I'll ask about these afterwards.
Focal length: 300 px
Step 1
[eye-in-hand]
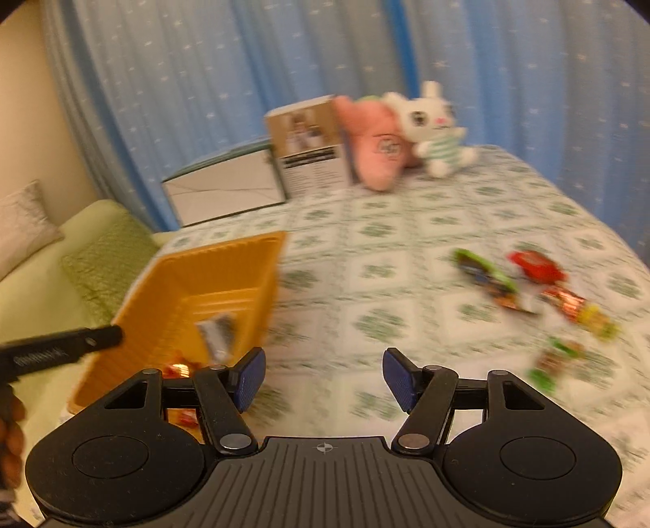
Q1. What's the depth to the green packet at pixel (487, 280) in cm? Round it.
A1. 28 centimetres or so.

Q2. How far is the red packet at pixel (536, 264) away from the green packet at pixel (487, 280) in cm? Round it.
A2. Close to 6 centimetres.

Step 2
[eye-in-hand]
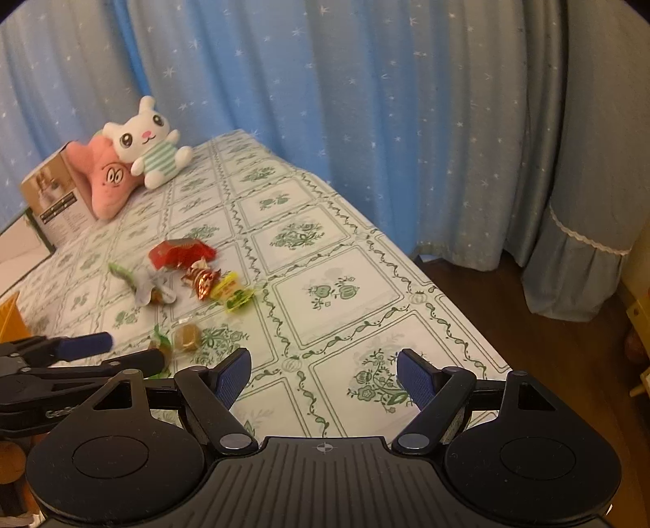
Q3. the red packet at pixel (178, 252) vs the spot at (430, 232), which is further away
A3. The spot at (430, 232) is the farther one.

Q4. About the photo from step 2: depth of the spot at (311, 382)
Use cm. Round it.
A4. Approximately 19 centimetres.

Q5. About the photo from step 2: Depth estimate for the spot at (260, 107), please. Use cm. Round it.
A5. Approximately 70 centimetres.

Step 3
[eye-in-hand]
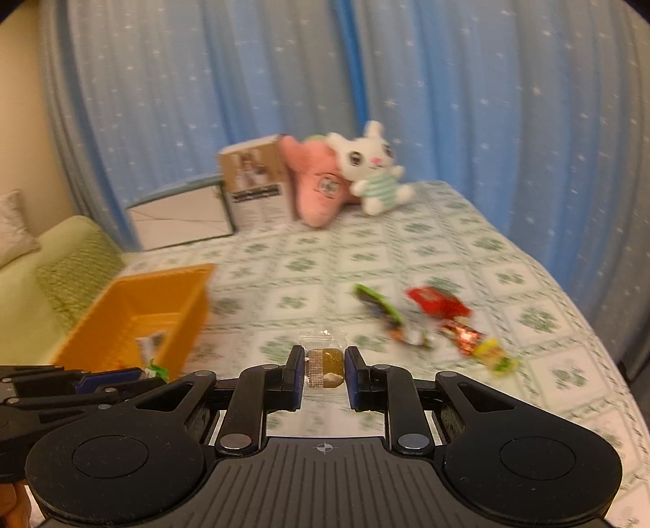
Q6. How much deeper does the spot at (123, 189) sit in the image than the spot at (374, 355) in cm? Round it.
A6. Just about 84 centimetres.

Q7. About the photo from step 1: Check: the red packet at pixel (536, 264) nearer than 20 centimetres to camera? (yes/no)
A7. No.

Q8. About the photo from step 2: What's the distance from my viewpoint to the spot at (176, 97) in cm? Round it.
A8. Depth: 58 centimetres.

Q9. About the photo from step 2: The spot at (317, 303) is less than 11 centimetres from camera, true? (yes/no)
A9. No.

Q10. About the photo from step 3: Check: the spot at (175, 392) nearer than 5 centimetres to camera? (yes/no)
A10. No.

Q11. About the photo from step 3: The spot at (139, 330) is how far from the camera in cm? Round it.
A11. Roughly 41 centimetres.

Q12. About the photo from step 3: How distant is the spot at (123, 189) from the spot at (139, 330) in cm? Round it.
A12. Around 110 centimetres.

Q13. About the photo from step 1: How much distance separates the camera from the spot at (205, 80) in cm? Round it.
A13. The spot at (205, 80) sits about 77 centimetres away.

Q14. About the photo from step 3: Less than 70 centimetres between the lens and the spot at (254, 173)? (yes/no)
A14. Yes.

